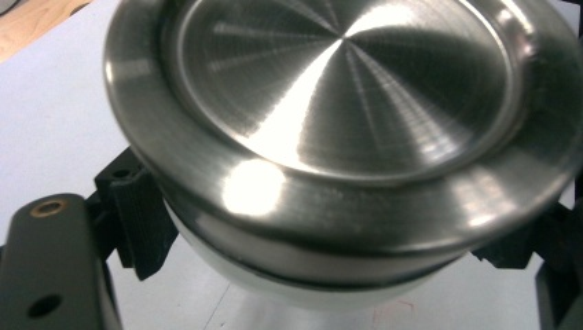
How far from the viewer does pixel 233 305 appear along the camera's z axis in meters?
0.184

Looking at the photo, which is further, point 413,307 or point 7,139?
point 7,139

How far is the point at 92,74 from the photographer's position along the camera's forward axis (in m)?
0.281

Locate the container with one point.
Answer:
(344, 117)

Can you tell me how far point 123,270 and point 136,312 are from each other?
29mm

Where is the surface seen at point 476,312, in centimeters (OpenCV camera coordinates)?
(11.7, 9.3, 18.7)

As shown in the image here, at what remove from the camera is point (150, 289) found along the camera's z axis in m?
0.188

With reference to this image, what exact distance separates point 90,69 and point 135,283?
0.703ft

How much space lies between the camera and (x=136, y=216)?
0.076 meters

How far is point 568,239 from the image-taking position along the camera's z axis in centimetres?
6.5

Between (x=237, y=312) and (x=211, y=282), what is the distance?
1.00 inches

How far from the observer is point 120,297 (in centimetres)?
18.5

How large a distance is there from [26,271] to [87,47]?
0.324 metres

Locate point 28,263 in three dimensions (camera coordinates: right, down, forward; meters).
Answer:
(-0.048, 0.018, 0.054)

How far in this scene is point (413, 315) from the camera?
0.185 meters

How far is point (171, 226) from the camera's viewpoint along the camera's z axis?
0.088 m

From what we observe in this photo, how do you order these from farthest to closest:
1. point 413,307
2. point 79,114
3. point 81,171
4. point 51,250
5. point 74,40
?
point 74,40 > point 79,114 > point 81,171 > point 413,307 > point 51,250

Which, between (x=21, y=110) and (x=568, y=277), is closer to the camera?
(x=568, y=277)
